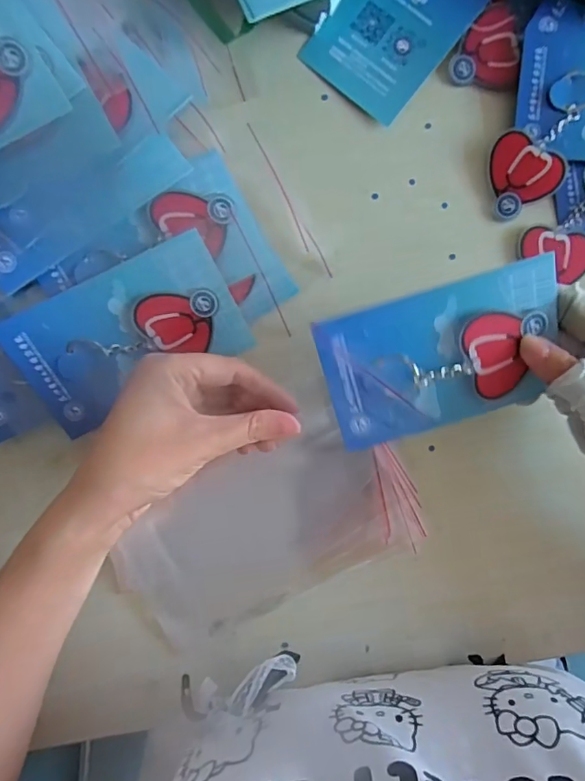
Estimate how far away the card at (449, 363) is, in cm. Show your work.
Edges: (327, 390), (557, 323)
Real span ≈ 13.4 cm
Span in the image = √((557 - 327)² + (390 - 323)²) = 240 px
Focal length ≈ 510 px
Distance from the camera = focal length × real span / span in the image = 510 × 13.4 / 240 = 28.5 cm
